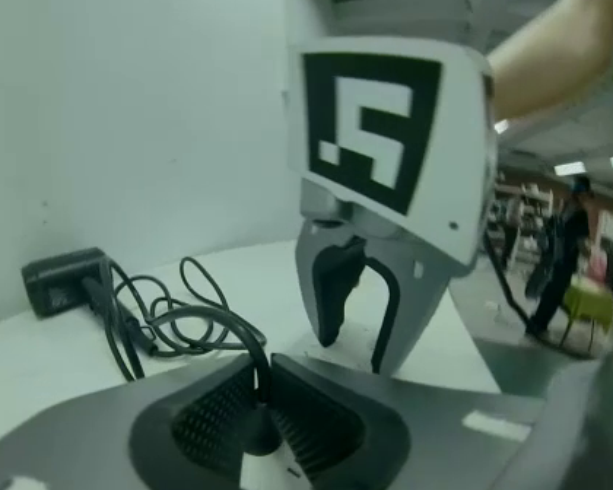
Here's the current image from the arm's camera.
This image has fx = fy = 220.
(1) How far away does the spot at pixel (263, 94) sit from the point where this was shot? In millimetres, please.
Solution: 624 millimetres
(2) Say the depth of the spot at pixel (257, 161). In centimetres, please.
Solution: 65.1 centimetres
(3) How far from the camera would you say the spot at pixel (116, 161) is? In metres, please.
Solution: 0.263 metres
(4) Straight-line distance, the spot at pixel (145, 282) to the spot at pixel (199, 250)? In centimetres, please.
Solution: 19.3 centimetres
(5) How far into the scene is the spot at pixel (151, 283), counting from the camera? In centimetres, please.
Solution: 28.8 centimetres
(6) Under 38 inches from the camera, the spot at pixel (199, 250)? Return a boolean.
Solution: true
